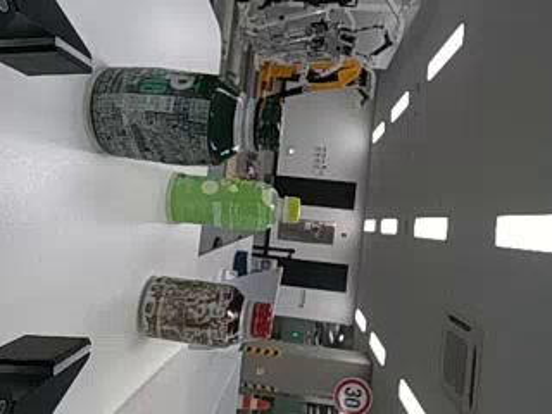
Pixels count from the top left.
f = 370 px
Is pixel [159, 276] more remote from the camera than pixel [99, 206]? True or false?
True.

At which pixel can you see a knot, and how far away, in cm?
Not in frame.

Give the pixel coordinates of a pale wall.
[344, 130]

How far from pixel [449, 118] is pixel [526, 288], in cm? Just the number.
233

For this image, determine the depth of the grey ceiling @ [508, 130]. (in cm) Just the number.
314

